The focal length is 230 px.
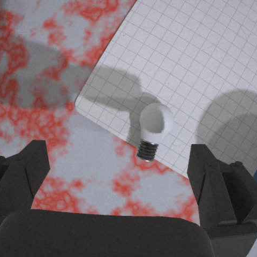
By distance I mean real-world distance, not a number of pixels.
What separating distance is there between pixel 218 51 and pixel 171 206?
16.0 centimetres

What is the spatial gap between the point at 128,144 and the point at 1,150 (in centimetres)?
14.5

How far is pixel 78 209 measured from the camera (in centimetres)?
23.4

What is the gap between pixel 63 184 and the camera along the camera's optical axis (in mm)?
231

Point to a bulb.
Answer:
(154,129)

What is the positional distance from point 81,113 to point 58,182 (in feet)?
0.258

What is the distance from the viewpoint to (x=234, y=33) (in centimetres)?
19.6

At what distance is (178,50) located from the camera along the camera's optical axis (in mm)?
203

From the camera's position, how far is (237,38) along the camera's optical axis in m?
0.196

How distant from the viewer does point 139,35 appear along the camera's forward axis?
204mm

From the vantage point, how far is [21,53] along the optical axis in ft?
0.719

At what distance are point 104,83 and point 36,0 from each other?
124 millimetres

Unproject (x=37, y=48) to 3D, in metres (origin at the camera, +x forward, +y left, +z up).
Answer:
(0.217, 0.094, 0.083)

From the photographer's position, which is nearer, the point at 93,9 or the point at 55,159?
the point at 93,9

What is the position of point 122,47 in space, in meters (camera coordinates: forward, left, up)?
(0.207, 0.006, 0.076)

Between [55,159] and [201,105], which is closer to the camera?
[201,105]

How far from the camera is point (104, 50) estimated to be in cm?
21.2
